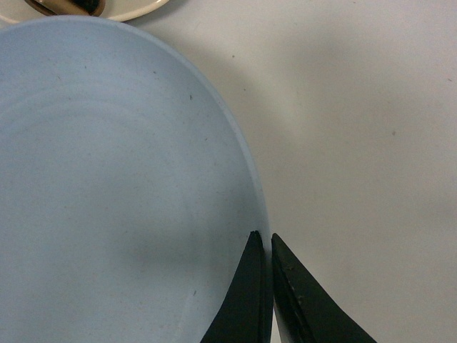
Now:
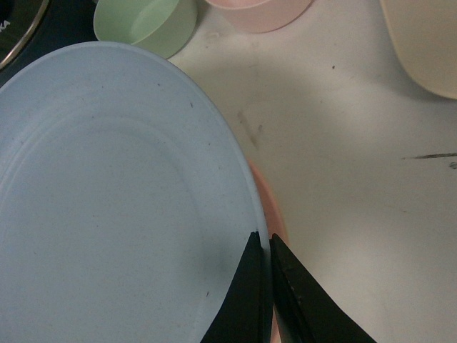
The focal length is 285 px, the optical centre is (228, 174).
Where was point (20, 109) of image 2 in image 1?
out of view
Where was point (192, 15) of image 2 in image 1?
out of view
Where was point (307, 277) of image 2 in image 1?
on the gripper
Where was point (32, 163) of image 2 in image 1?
out of view
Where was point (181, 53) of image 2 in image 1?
out of view
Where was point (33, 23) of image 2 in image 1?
out of view
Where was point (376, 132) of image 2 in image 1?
out of view
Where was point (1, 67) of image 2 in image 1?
out of view
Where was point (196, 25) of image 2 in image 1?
out of view
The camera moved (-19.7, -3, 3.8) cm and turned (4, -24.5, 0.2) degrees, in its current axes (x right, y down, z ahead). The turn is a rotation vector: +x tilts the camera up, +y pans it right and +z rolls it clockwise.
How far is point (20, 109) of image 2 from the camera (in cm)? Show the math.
In image 1: out of view, so can't triangulate
Estimated depth: about 17.3 cm
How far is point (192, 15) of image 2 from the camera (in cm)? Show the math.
In image 1: out of view, so can't triangulate
Estimated depth: about 29.2 cm
